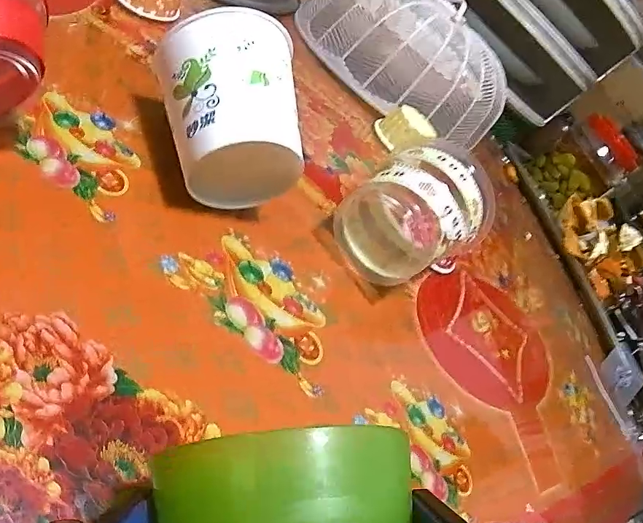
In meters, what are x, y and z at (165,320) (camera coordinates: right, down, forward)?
(-0.058, 0.021, 0.196)

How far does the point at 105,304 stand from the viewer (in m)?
0.184

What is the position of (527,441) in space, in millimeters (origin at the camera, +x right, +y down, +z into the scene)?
(133, 109, 315)

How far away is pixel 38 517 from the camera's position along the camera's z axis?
126mm

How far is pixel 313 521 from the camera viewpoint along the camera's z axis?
0.339ft

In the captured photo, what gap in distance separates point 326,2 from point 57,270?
1.215 feet

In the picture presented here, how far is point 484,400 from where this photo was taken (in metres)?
0.307

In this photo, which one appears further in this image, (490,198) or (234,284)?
(490,198)

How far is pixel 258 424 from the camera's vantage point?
19.6cm

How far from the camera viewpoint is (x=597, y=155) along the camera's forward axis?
57.7 centimetres

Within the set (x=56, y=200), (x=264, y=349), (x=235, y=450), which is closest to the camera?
(x=235, y=450)

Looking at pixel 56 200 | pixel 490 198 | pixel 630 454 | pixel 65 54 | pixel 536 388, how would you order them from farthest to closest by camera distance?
pixel 630 454
pixel 536 388
pixel 490 198
pixel 65 54
pixel 56 200

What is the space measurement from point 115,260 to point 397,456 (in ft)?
0.435

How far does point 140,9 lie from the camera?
12.44 inches

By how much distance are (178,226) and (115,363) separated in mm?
76

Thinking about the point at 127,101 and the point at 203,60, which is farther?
the point at 127,101

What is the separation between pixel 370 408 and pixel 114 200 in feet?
0.475

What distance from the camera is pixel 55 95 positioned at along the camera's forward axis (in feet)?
0.758

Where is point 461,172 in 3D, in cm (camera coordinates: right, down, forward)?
(7.4, -4.9, 28.4)

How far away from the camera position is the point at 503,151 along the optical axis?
2.081 feet

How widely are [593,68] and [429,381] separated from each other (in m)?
0.548

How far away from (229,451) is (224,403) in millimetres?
86

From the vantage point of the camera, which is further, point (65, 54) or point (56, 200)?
point (65, 54)
